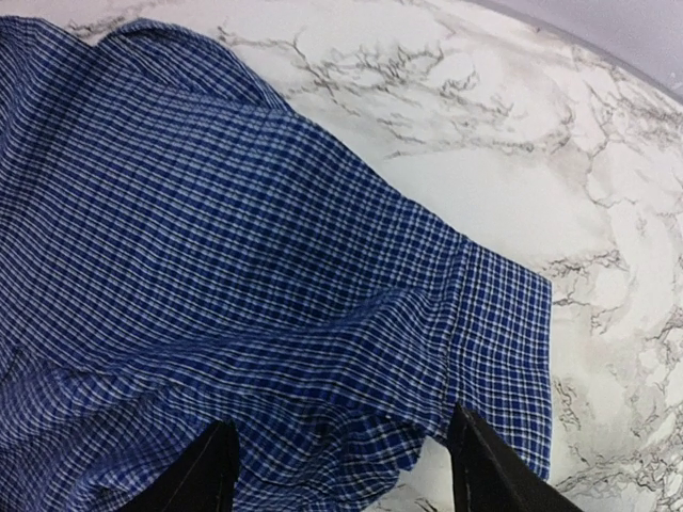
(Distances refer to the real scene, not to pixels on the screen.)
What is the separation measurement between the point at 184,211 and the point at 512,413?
0.576 ft

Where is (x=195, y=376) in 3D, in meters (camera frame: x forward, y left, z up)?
(0.135, 0.055, -0.049)

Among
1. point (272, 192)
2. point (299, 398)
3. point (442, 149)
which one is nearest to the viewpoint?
point (299, 398)

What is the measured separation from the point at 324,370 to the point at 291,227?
0.070 m

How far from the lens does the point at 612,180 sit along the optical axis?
0.670ft

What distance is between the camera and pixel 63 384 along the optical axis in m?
0.137

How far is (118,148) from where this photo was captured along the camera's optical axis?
0.172 meters

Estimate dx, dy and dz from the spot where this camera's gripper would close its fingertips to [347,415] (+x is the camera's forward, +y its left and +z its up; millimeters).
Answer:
(23, -4, -3)

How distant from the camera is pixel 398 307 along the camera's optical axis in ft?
0.488

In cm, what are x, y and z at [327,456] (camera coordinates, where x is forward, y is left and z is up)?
(12.9, 0.2, -7.9)

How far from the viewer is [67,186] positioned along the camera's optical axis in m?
0.168

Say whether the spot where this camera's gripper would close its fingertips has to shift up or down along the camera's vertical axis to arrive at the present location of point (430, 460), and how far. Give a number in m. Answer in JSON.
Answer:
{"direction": "down", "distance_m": 0.058}

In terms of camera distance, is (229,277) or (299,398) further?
(229,277)

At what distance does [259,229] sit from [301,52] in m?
0.119

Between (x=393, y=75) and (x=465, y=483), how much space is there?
20.9cm

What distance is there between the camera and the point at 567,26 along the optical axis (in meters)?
0.227

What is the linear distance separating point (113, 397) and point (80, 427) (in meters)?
0.037

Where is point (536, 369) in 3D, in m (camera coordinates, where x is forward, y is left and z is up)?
(0.148, -0.095, -0.054)

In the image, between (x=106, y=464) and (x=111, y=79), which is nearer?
(x=106, y=464)

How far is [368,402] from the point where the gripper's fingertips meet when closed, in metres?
0.022

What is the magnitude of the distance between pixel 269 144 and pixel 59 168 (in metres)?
0.129

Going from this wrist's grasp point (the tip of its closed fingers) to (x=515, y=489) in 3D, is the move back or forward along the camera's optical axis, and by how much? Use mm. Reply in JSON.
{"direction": "back", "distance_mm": 37}

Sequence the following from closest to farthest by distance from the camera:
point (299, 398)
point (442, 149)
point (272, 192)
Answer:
point (299, 398)
point (272, 192)
point (442, 149)

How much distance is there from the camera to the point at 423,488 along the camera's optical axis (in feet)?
0.546

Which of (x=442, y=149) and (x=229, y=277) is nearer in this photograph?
(x=229, y=277)

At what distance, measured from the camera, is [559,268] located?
19.1 cm

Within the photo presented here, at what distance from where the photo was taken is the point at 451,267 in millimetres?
175
